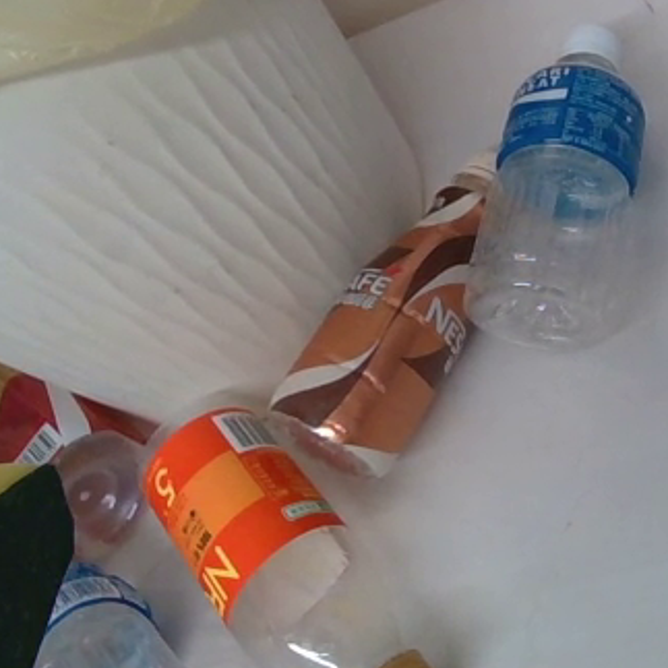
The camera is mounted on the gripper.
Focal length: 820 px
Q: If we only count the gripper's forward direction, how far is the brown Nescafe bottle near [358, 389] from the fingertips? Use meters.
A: 0.192 m
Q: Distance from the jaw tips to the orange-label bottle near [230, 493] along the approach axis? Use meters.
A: 0.168 m
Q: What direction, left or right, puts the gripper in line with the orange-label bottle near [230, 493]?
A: left
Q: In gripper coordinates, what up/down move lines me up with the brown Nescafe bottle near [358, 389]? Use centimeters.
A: 13.6 cm down
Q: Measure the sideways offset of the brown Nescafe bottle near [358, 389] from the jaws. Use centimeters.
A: 3.9 cm left
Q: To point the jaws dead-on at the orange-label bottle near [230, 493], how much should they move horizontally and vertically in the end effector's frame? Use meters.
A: 0.090 m left, 0.169 m down
